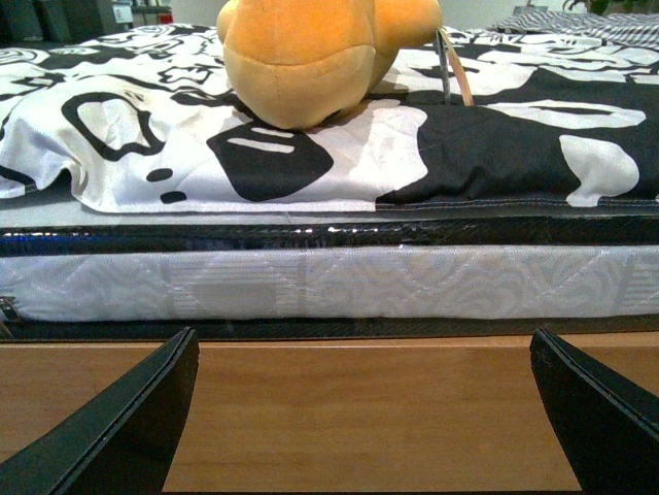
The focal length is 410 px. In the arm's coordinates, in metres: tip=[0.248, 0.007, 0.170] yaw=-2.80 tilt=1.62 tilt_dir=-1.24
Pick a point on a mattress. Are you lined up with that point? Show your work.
Mattress: at (330, 284)
Where the gripper would land, going straight down: (361, 364)
Offset right in the picture ≈ -0.009 m
Offset up in the picture ≈ 0.139 m
Picture right, in the arm's axes = (cos(yaw), sin(yaw)) = (cos(-2.80), sin(-2.80)) = (-0.942, -0.335)
Picture up, in the arm's axes = (-sin(yaw), cos(yaw)) = (0.335, -0.942)
Move = offset right · picture right + offset up · picture up = -0.009 · (-0.942, -0.335) + 0.139 · (0.335, -0.942) = (0.055, -0.128) m
Target = tip + move = (0.248, 0.007) + (0.055, -0.128) = (0.303, -0.121) m
Length of the move = √(0.055² + (-0.128)²) = 0.139 m
Lined up (within 0.02 m)? 0.139 ≥ 0.02, so no
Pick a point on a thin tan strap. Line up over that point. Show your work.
Thin tan strap: at (458, 72)
Where the gripper would land, going straight down: (361, 364)
Offset right in the picture ≈ 0.100 m
Offset up in the picture ≈ 0.284 m
Picture right, in the arm's axes = (cos(yaw), sin(yaw)) = (cos(-2.80), sin(-2.80)) = (-0.942, -0.335)
Picture up, in the arm's axes = (-sin(yaw), cos(yaw)) = (0.335, -0.942)
Move = offset right · picture right + offset up · picture up = 0.100 · (-0.942, -0.335) + 0.284 · (0.335, -0.942) = (0.001, -0.301) m
Target = tip + move = (0.248, 0.007) + (0.001, -0.301) = (0.249, -0.294) m
Length of the move = √(0.001² + (-0.301)²) = 0.301 m
Lined up before the move (within 0.02 m)? 0.301 ≥ 0.02, so no
